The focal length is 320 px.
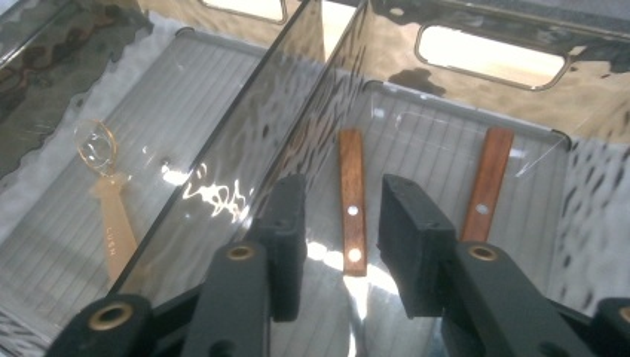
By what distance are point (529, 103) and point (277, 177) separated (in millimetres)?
177

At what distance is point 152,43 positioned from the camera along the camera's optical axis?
282 mm

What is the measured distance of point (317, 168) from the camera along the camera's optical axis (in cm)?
21.1

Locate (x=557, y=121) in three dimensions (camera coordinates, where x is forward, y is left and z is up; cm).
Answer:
(21.2, -16.1, 3.8)

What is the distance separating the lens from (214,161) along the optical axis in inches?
6.22

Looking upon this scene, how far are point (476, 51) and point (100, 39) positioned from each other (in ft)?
0.868

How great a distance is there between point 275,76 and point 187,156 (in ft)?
0.324

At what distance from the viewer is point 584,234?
167 millimetres

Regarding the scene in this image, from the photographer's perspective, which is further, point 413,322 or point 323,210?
point 323,210

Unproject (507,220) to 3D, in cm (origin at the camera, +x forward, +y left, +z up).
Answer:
(20.0, -12.0, -2.6)

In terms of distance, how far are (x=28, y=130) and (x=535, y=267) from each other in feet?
1.088

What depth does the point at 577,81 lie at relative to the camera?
18.6 centimetres

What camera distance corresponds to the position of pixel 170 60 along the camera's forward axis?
0.285 meters

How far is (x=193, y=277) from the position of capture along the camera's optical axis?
18.0cm

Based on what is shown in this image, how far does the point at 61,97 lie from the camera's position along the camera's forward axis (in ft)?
0.747

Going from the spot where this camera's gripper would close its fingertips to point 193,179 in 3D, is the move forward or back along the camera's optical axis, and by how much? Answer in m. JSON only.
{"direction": "forward", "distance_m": 0.035}

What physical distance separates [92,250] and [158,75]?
152mm

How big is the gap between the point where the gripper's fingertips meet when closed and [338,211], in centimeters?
10.0

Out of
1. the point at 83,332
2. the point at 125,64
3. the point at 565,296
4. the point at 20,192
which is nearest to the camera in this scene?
the point at 83,332

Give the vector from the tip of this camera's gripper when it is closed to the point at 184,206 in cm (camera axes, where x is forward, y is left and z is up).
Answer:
(3.6, 6.8, -0.6)

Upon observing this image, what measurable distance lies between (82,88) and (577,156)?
1.133 ft

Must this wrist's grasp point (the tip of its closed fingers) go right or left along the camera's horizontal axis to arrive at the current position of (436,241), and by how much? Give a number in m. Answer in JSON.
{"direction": "right", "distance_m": 0.019}

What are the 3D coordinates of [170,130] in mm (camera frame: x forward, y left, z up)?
(251, 112, 38)

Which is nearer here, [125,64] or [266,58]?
[266,58]

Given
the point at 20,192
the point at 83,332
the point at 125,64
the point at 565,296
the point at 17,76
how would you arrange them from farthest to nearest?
the point at 125,64 → the point at 20,192 → the point at 17,76 → the point at 565,296 → the point at 83,332

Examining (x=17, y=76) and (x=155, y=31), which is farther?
(x=155, y=31)

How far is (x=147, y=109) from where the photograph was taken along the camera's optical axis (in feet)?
0.859
